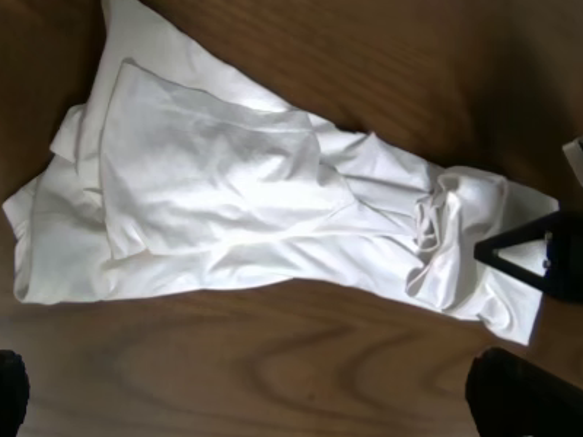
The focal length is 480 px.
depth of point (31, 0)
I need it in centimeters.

Approx. 29.6 cm

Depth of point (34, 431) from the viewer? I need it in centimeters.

Approx. 29.2 cm

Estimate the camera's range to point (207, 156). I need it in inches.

Approx. 13.0 in

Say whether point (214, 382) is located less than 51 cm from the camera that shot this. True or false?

True

